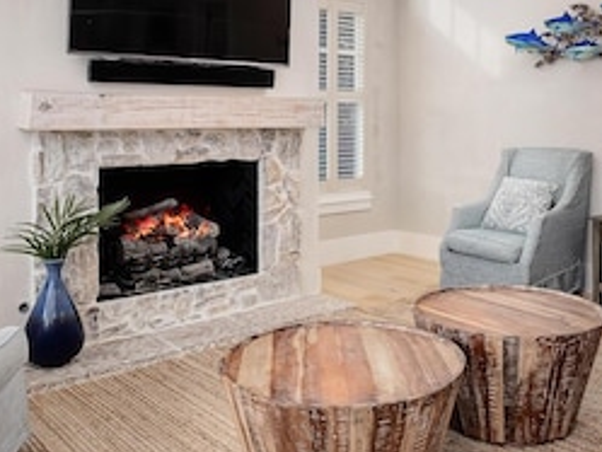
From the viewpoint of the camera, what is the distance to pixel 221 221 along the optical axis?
4922 millimetres

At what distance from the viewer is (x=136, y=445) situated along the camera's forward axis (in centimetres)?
291

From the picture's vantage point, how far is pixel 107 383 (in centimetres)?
355

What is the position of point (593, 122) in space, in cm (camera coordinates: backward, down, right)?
(-487, -73, 205)

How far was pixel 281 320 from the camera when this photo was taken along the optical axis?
14.8 ft

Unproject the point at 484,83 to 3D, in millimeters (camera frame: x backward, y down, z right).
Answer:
(-5595, -1144, 1474)

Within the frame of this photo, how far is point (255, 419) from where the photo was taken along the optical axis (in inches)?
85.8

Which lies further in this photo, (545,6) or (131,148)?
(545,6)

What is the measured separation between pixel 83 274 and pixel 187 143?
92 centimetres

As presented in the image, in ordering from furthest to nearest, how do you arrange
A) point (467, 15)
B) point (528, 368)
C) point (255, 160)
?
1. point (467, 15)
2. point (255, 160)
3. point (528, 368)

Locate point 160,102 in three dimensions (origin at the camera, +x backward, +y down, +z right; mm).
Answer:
(-4055, -698, -766)

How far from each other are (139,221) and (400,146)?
2.71 meters

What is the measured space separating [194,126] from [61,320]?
1253 millimetres

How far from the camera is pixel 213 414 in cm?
318

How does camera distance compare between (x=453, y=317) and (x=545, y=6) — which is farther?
(x=545, y=6)

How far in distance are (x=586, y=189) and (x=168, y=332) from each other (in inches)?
113

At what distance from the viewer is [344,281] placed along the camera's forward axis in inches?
216

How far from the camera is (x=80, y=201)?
4.00 metres

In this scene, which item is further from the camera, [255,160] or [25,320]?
[255,160]

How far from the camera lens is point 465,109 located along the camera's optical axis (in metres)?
5.77

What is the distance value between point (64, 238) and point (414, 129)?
3442mm

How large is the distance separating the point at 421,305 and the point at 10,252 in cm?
209

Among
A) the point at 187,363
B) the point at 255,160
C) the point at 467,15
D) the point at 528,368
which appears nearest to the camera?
the point at 528,368
